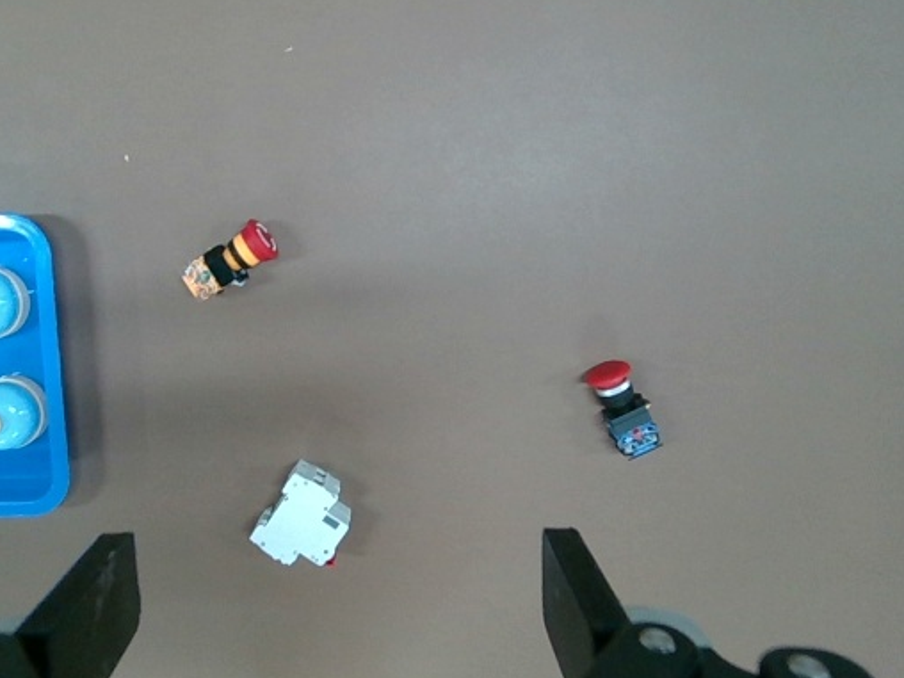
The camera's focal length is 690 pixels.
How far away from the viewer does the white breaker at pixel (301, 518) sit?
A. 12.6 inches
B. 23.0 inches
B.
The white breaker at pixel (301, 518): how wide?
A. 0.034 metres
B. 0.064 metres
B.
